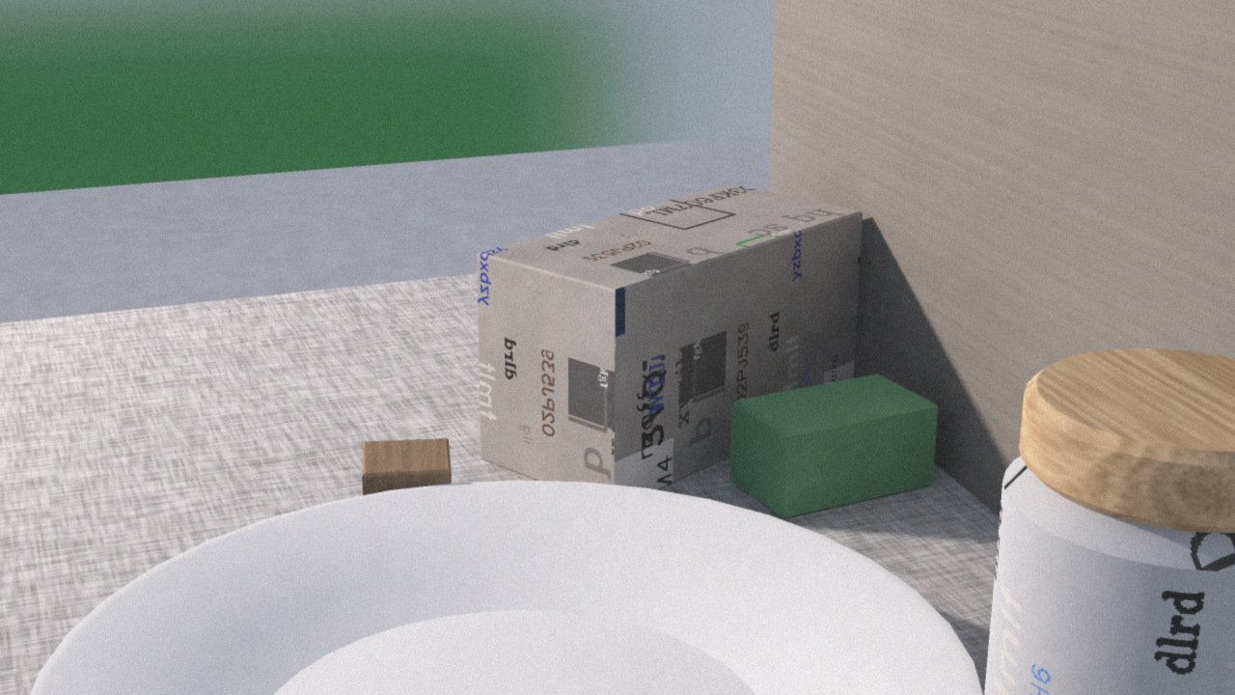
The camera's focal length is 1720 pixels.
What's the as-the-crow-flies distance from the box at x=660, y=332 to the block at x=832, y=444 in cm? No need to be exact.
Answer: Roughly 7 cm.
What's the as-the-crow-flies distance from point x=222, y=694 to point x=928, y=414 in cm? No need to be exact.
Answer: Roughly 25 cm.
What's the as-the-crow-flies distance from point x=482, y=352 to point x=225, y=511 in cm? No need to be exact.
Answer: Roughly 10 cm.
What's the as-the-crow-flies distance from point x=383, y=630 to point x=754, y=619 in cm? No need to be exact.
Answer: Roughly 10 cm.
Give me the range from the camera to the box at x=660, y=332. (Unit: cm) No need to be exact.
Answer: Roughly 55 cm.
